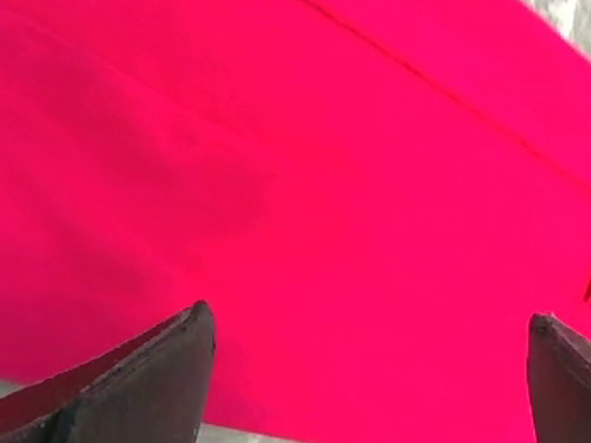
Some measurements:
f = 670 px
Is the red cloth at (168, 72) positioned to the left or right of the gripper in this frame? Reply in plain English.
Left, no doubt.
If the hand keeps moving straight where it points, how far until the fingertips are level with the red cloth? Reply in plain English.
0.135 m or so.
